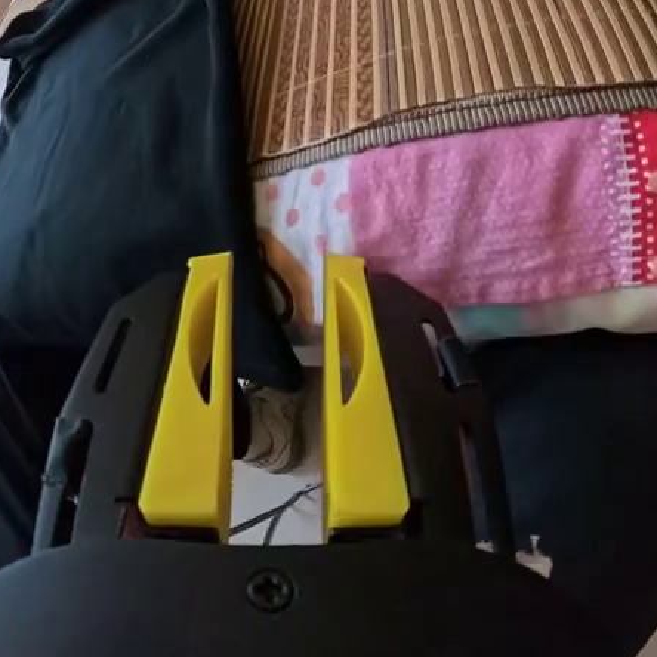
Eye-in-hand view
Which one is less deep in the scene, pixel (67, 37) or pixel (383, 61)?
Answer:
pixel (383, 61)
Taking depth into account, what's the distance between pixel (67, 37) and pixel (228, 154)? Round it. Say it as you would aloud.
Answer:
seventeen inches
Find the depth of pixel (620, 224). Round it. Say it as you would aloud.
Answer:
six inches
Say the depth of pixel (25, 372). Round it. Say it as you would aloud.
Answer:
twenty inches
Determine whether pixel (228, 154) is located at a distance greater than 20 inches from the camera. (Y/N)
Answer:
N
